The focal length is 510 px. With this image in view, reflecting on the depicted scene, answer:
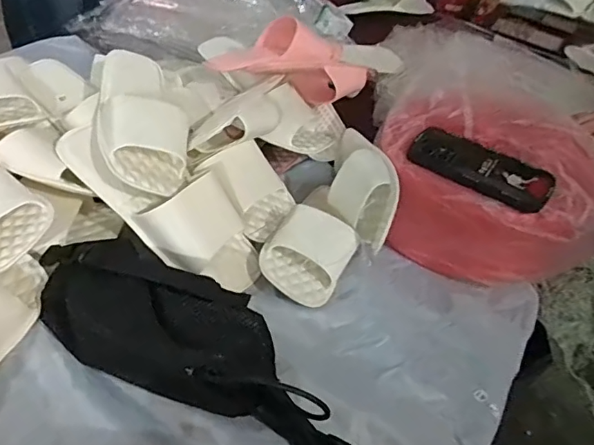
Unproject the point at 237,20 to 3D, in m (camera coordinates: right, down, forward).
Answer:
(-0.117, -0.388, 0.978)

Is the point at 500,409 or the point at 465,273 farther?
the point at 465,273

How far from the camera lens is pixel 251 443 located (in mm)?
465

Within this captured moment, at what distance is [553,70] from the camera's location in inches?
43.41

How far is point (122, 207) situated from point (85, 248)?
0.209 feet

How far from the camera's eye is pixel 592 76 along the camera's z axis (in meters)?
1.058

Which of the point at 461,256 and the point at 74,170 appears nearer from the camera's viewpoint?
the point at 74,170

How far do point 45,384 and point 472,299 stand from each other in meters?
0.491

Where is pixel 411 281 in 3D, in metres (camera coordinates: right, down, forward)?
(0.140, 0.074, 0.641)

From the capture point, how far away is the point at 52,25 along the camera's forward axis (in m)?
1.222

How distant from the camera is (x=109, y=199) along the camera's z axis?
0.557 meters

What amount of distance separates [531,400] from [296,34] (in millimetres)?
639

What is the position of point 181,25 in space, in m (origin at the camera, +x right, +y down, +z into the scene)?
(-0.220, -0.374, 0.959)

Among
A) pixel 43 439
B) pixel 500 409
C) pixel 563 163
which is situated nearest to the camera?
pixel 43 439

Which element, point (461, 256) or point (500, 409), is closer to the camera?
point (500, 409)

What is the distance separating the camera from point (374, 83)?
993mm

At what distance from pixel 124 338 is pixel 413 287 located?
0.352 m

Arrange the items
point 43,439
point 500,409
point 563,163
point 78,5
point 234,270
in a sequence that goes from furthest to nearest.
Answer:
1. point 78,5
2. point 563,163
3. point 234,270
4. point 500,409
5. point 43,439

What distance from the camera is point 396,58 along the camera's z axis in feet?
3.398

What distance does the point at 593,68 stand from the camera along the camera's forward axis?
1029mm

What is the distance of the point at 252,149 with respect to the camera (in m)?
0.695

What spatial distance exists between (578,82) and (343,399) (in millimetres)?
899

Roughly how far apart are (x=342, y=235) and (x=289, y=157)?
205 millimetres
